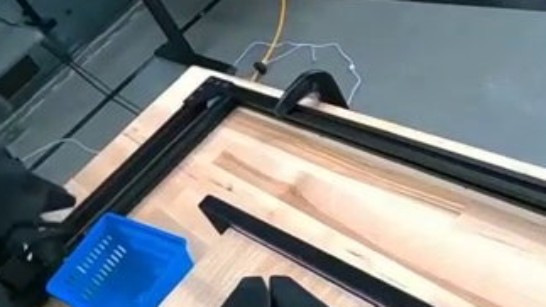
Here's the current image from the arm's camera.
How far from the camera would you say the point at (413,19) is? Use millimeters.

2502 mm

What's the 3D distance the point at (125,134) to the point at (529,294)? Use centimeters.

63.1 cm

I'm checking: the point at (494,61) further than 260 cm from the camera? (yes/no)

no

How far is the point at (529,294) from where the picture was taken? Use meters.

0.430 m

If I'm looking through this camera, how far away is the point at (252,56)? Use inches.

113.8 in

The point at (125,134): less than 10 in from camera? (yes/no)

no

